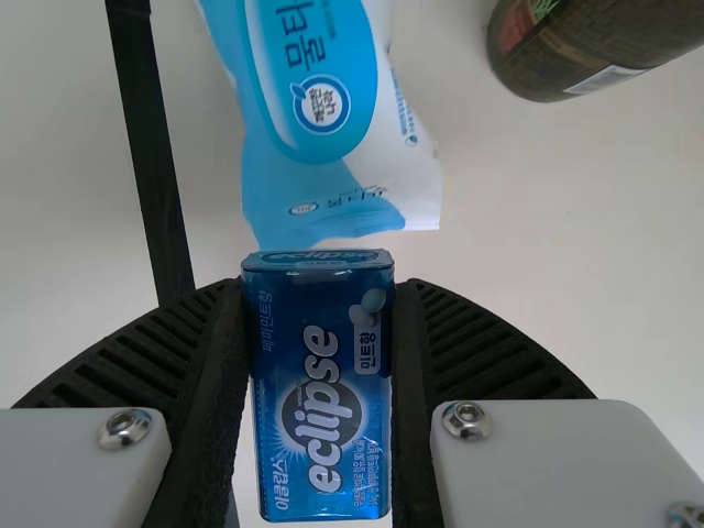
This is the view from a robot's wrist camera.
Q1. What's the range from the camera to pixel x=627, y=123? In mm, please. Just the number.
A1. 227

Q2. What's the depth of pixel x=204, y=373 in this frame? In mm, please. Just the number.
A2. 81

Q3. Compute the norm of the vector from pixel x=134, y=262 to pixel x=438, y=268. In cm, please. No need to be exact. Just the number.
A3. 15

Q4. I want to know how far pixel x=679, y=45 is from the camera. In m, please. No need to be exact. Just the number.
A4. 0.14

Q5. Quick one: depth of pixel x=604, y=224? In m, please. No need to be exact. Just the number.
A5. 0.23

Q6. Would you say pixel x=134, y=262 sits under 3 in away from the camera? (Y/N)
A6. N

